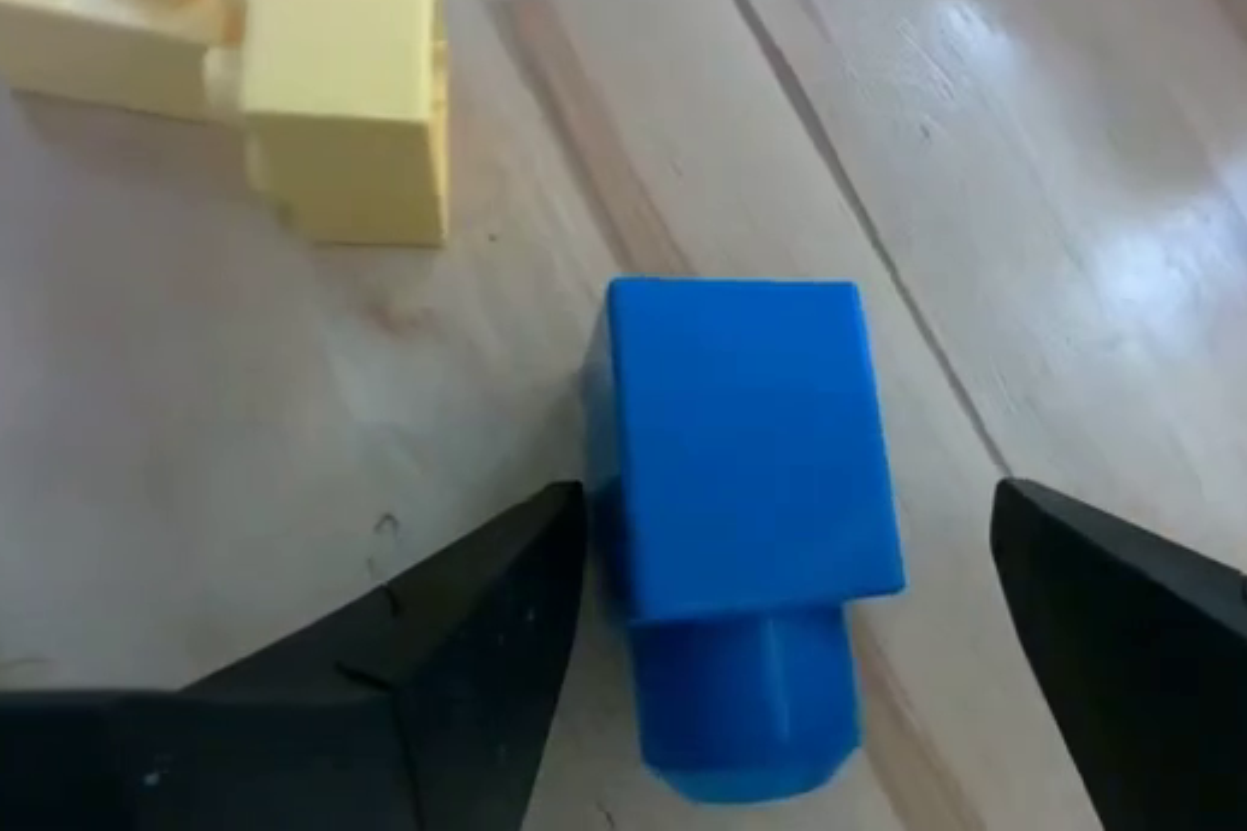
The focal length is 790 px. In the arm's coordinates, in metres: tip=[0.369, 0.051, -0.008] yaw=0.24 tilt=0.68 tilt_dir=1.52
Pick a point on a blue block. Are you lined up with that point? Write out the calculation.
Blue block: at (742, 531)
Going straight down, the gripper lands at: (809, 526)
Offset right in the picture ≈ -0.016 m
Offset up in the picture ≈ -0.004 m
Picture right, in the arm's axes = (cos(yaw), sin(yaw)) = (cos(0.24), sin(0.24)) = (0.971, 0.238)
Picture up, in the arm's axes = (-sin(yaw), cos(yaw)) = (-0.238, 0.971)
Move = offset right * picture right + offset up * picture up = -0.016 * (0.971, 0.238) + (-0.004) * (-0.238, 0.971) = (-0.015, -0.008) m
New position = tip + move = (0.369, 0.051) + (-0.015, -0.008) = (0.354, 0.043) m
Length of the move = sqrt((-0.015)^2 + (-0.008)^2) = 0.017 m
Lined up (within 0.02 m)? 0.017 < 0.02, so yes
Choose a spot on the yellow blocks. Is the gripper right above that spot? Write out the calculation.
Yellow blocks: at (328, 61)
Going straight down, the gripper lands at: (809, 526)
Offset right in the picture ≈ -0.062 m
Offset up in the picture ≈ 0.043 m
Picture right, in the arm's axes = (cos(yaw), sin(yaw)) = (cos(0.24), sin(0.24)) = (0.971, 0.238)
Picture up, in the arm's axes = (-sin(yaw), cos(yaw)) = (-0.238, 0.971)
Move = offset right * picture right + offset up * picture up = -0.062 * (0.971, 0.238) + 0.043 * (-0.238, 0.971) = (-0.070, 0.027) m
New position = tip + move = (0.369, 0.051) + (-0.070, 0.027) = (0.299, 0.078) m
Length of the move = sqrt((-0.070)^2 + 0.027^2) = 0.075 m
Lined up (within 0.02 m)? 0.075 >= 0.02, so no
